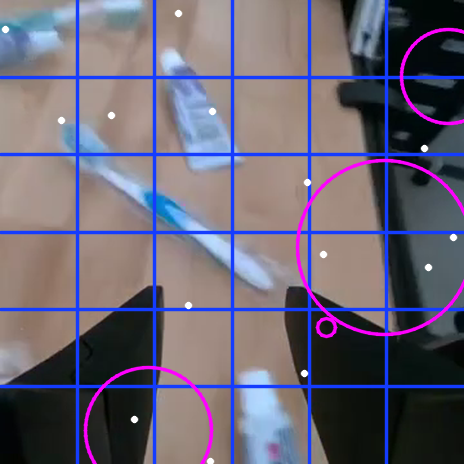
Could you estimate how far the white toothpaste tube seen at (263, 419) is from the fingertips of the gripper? 10.2 cm from the fingertips.
